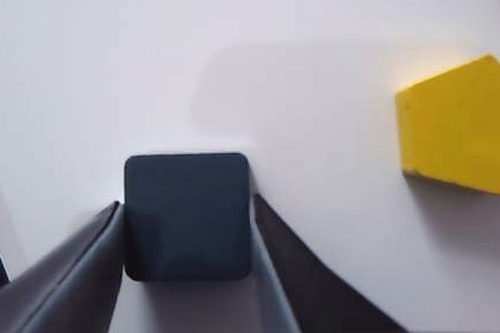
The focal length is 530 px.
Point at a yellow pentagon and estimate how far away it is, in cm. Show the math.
Pixel: (472, 127)
Edge pixels: (455, 183), (485, 55)
Apparent size = sqrt((485 - 455)**2 + (183 - 55)**2) = 131 px
Actual size ~ 3.3 cm
Distance from the camera = focal length * actual size / apparent size = 530 * 3.3 / 131 = 13.4 cm
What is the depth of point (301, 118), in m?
0.15
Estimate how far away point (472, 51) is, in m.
0.14
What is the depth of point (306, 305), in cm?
8.8
